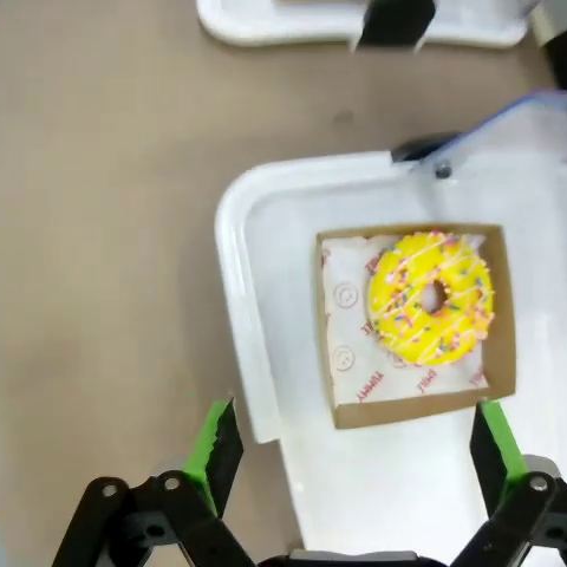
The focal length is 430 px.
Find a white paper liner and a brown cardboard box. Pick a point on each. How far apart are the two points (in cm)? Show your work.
White paper liner: pixel (352, 343), depth ≈ 30.1 cm
Brown cardboard box: pixel (500, 343), depth ≈ 31.0 cm
Offset in the image plane ≈ 11.3 cm
Depth offset = 31.0 − 30.1 = 0.9 cm
Straight-line distance = √(offset in the image plane² + depth offset²) = √(11.3² + 0.9²) = 11.3 cm
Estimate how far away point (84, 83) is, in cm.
26.3
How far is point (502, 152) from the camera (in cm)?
32.3
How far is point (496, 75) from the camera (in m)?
0.353
